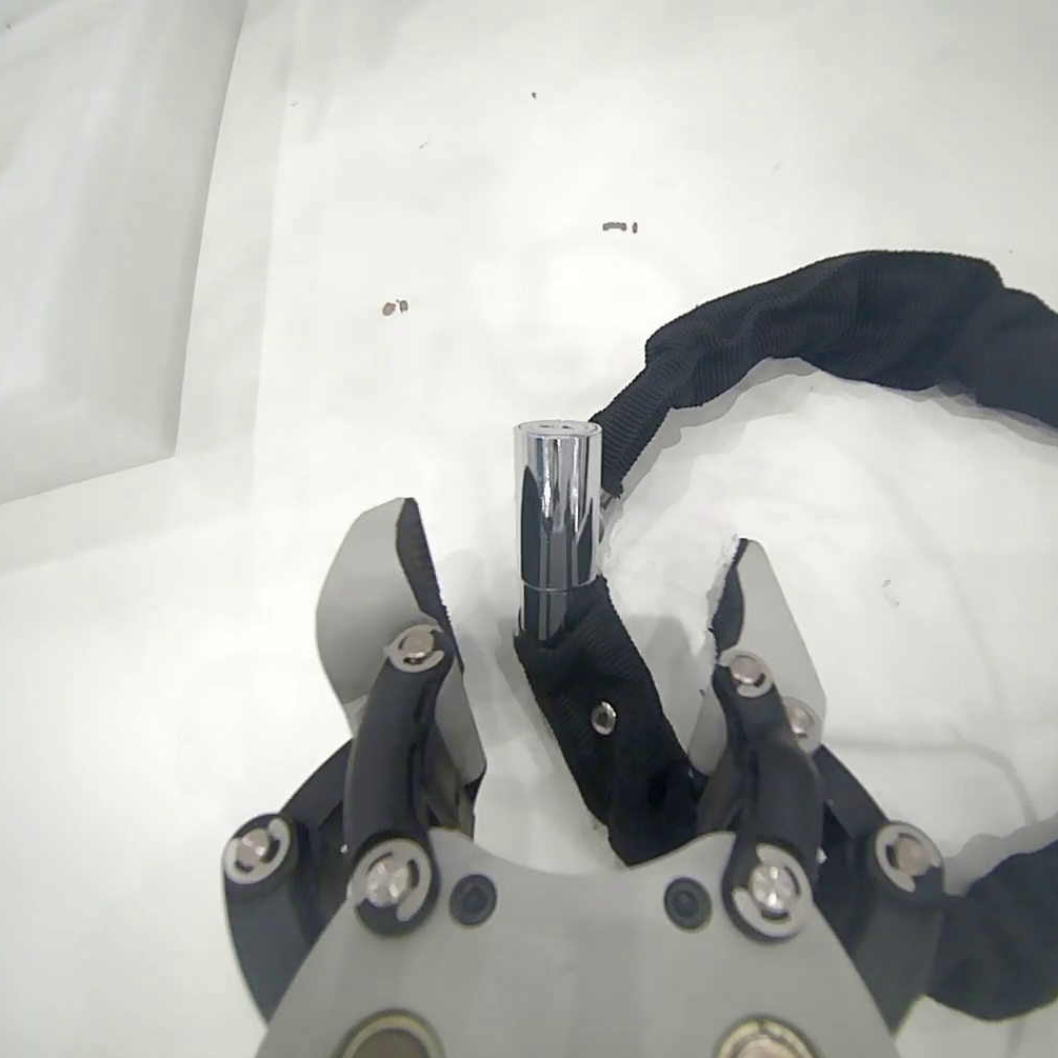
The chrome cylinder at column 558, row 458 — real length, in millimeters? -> around 46 millimeters
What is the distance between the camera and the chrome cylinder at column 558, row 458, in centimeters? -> around 10 centimeters
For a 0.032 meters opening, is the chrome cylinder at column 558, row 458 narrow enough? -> yes
